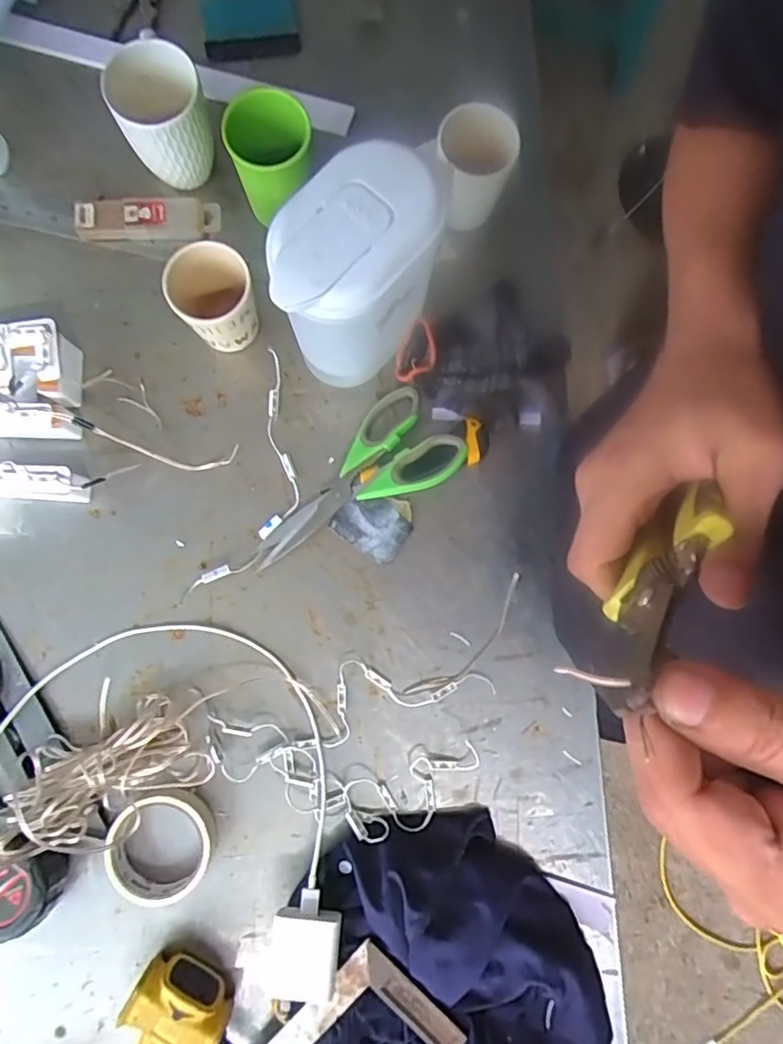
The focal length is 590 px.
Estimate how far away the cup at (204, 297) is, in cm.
52.9
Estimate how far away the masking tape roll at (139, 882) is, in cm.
51.2
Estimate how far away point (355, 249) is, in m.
0.45
